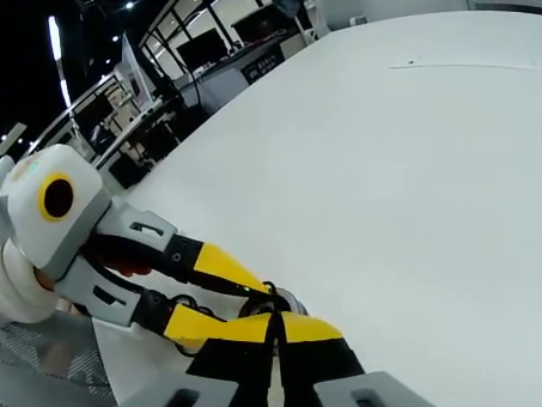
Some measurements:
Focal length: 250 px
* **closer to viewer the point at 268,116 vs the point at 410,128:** The point at 410,128.
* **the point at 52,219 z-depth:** 102 millimetres.
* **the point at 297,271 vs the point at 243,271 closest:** The point at 243,271.
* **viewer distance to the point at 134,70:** 619 millimetres.
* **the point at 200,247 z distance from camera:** 148 millimetres.
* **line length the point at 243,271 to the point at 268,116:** 340 millimetres.
